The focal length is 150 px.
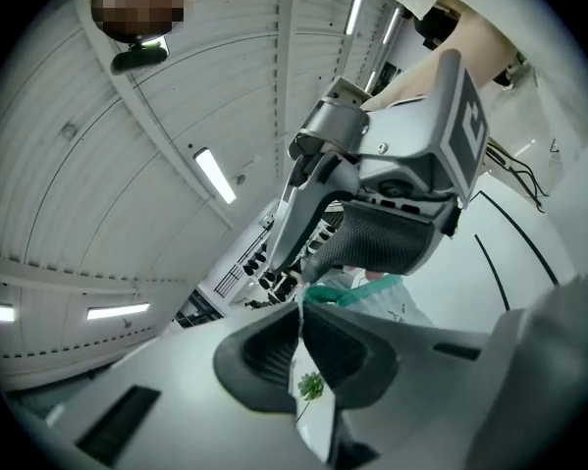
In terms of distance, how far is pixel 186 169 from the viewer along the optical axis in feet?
4.749

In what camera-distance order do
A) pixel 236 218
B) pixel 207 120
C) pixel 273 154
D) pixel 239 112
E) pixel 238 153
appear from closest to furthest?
1. pixel 207 120
2. pixel 239 112
3. pixel 238 153
4. pixel 273 154
5. pixel 236 218

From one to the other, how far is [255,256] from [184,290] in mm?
1988

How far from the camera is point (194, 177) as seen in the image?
164.5 centimetres

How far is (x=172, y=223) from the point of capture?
1893 millimetres

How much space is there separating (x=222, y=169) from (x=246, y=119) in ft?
2.837

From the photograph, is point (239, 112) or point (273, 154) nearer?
point (239, 112)

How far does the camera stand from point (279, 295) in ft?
9.200

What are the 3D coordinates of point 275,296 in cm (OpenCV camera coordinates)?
(-37.0, 122.1, 279.1)

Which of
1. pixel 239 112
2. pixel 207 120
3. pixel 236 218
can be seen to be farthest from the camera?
pixel 236 218

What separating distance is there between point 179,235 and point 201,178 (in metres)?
1.091

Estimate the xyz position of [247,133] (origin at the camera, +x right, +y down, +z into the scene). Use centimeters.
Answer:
(-74.8, -161.9, 204.5)

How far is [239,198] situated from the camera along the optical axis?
3087 mm

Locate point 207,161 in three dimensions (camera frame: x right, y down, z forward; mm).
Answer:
(-990, -836, 1453)

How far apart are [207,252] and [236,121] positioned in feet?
9.592

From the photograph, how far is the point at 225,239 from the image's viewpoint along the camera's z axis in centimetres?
351.5

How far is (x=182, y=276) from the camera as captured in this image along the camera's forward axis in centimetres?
289.4

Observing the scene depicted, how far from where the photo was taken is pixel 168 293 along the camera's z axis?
2.512 metres

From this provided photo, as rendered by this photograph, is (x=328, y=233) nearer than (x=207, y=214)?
No

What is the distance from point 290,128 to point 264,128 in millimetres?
787

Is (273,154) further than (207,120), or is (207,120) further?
(273,154)

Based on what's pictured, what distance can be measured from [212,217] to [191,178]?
3.956 ft

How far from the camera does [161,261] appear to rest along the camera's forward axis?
2.076 meters
